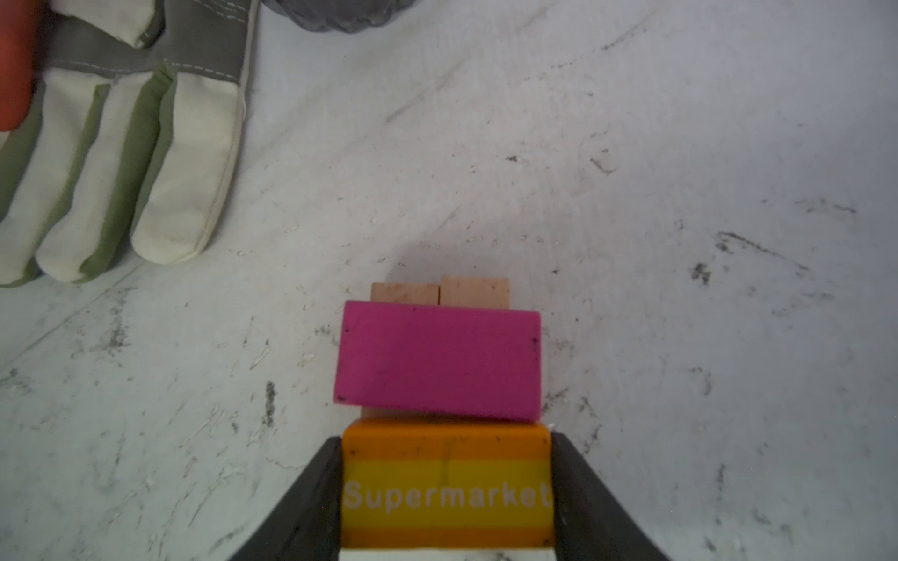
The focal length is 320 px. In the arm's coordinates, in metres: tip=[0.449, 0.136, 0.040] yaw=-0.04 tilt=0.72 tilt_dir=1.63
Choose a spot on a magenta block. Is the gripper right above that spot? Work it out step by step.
Magenta block: pixel (437, 360)
Where the gripper would land: (439, 451)
Error right in the picture ≈ 0.000 m
Error up in the picture ≈ 0.024 m
Picture right, in the arm's axes = (cos(yaw), sin(yaw)) = (cos(-0.04), sin(-0.04)) = (0.999, -0.040)
Picture up, in the arm's axes = (-sin(yaw), cos(yaw)) = (0.040, 0.999)
Move = error right × picture right + error up × picture up = 0.000 × (0.999, -0.040) + 0.024 × (0.040, 0.999) = (0.001, 0.024) m
New position = tip + move = (0.449, 0.136) + (0.001, 0.024) = (0.450, 0.160) m
Distance to move = √(0.001² + 0.024²) = 0.024 m
Lined up (within 0.02 m)? 0.024 ≥ 0.02, so no
